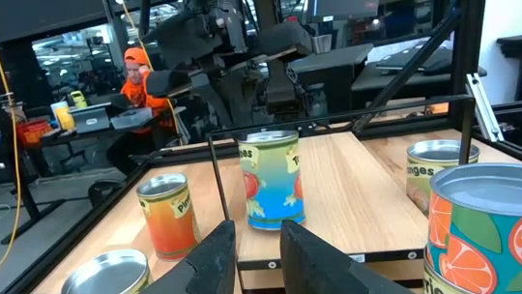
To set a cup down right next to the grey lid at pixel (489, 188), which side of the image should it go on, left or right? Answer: right
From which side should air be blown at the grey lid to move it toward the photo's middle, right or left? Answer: right
